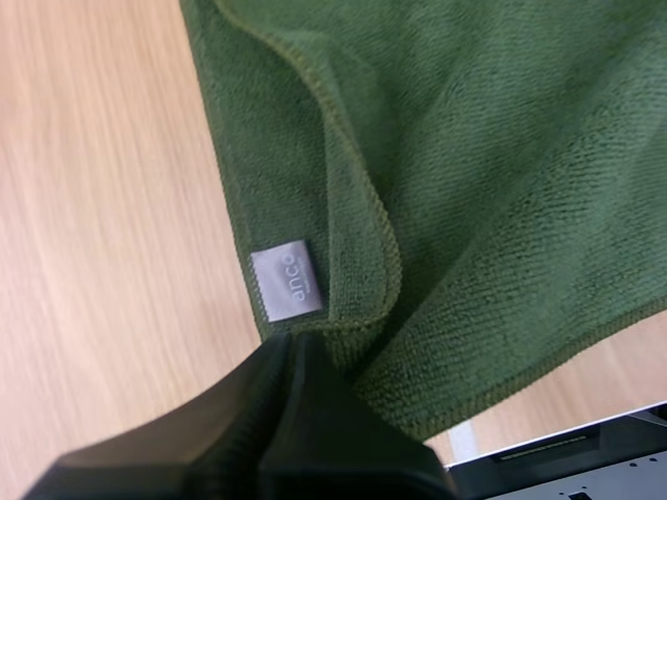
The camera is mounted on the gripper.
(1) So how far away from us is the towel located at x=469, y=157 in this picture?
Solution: 7.5 in
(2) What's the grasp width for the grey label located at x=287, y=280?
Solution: 1.0 in
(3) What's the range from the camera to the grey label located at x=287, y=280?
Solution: 7.1 in
